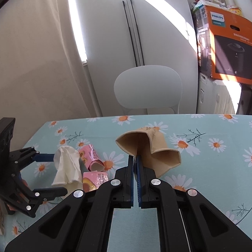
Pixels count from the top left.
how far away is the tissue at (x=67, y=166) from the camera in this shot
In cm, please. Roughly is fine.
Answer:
18 cm
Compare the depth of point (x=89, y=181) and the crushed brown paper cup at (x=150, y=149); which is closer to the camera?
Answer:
the crushed brown paper cup at (x=150, y=149)
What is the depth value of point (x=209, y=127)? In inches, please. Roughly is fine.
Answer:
9 in
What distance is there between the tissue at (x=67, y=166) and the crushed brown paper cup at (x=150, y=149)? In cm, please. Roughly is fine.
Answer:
14 cm
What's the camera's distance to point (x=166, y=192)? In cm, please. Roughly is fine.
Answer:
6 cm
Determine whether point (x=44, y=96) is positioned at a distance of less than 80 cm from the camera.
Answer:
yes
